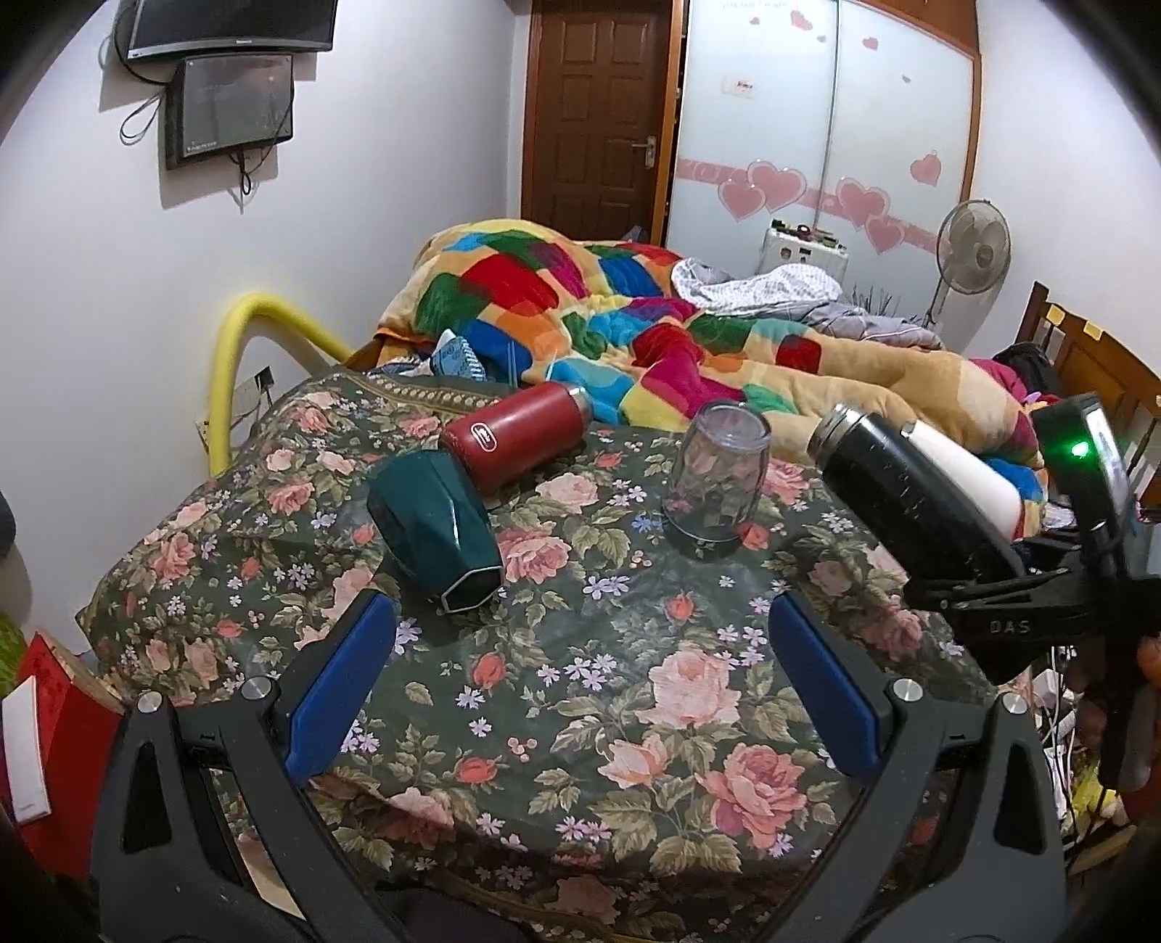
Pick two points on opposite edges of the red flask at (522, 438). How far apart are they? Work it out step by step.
Physical size ≈ 5.9 cm
Edge pixels: (501, 398), (537, 466)
Size in the image = sqrt((537 - 501)^2 + (466 - 398)^2) = 77 px
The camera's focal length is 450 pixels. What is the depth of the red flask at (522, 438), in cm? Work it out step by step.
Depth = focal length * physical size / size in the image = 450 * 5.9 / 77 = 34.5 cm
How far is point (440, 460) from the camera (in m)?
0.27
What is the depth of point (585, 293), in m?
0.86
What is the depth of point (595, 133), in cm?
208.9
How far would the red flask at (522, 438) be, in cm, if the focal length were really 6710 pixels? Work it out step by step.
Depth = focal length * physical size / size in the image = 6710 * 5.9 / 77 = 514.1 cm
